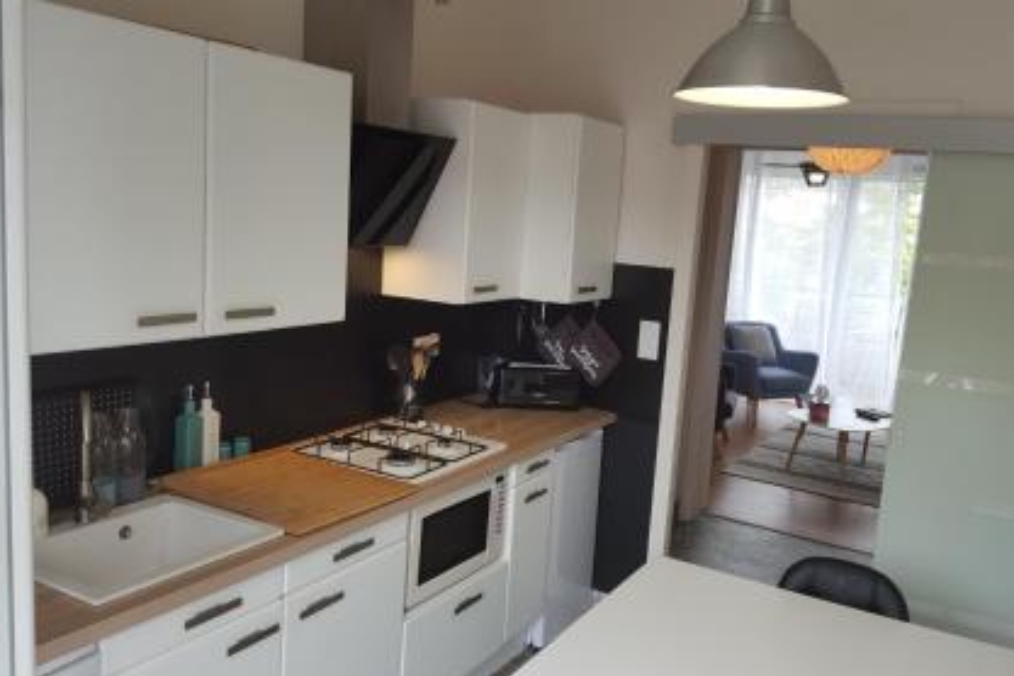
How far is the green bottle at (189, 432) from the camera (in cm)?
260.5
